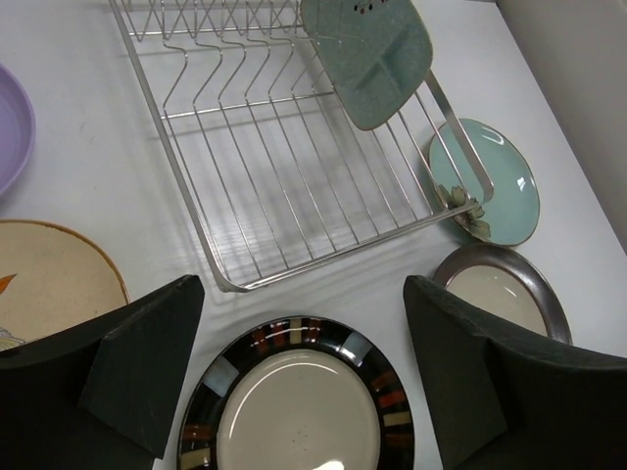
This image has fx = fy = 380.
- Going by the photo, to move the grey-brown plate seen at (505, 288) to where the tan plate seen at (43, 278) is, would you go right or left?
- left
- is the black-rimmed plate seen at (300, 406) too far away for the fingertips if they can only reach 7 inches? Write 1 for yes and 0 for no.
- 1
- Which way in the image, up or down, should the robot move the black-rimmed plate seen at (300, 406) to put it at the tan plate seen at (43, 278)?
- up
